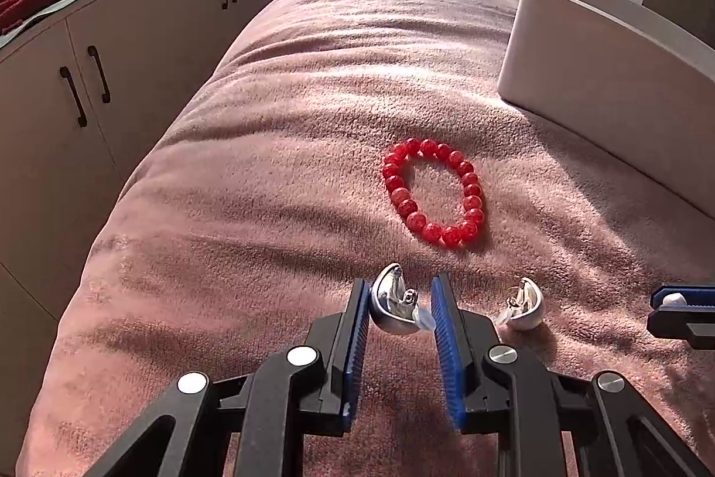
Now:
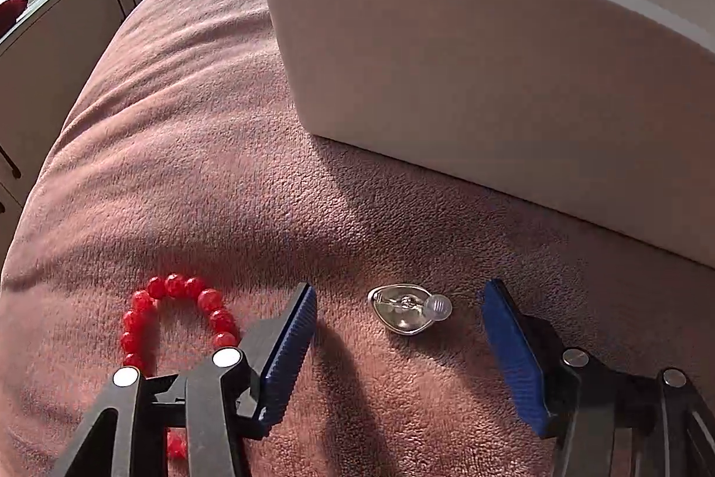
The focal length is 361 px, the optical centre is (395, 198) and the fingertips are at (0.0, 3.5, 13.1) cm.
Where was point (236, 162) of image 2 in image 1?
[463, 97]
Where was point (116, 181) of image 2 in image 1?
[357, 85]
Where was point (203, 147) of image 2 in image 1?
[435, 84]
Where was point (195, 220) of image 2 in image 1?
[443, 117]
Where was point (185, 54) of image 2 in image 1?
[386, 31]
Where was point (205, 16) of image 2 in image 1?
[393, 12]
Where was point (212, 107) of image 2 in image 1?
[430, 67]
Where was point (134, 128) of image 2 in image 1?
[362, 60]
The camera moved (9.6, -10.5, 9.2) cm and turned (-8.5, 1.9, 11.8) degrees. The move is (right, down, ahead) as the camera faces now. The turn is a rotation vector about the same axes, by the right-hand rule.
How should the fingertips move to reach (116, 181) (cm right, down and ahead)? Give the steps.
In image 1: (357, 85)
Lens distortion: too large to triangulate
Estimated depth ≈ 15.5 cm
Right of the camera ≈ -15.5 cm
Down from the camera ≈ -1.0 cm
From the fingertips = (right, down, depth) − fingertips = (-15.5, -1.0, 15.5) − (0.0, 3.5, 13.1) = (-15.5, -4.5, 2.4) cm
Between the fingers? no
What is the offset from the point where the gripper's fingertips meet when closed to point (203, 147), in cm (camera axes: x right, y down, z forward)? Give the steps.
In image 1: (435, 84)
Lens distortion: too large to triangulate
Estimated depth ≈ 16.3 cm
Right of the camera ≈ -9.7 cm
Down from the camera ≈ -2.6 cm
From the fingertips = (right, down, depth) − fingertips = (-9.7, -2.6, 16.3) − (0.0, 3.5, 13.1) = (-9.7, -6.1, 3.2) cm
Between the fingers? no
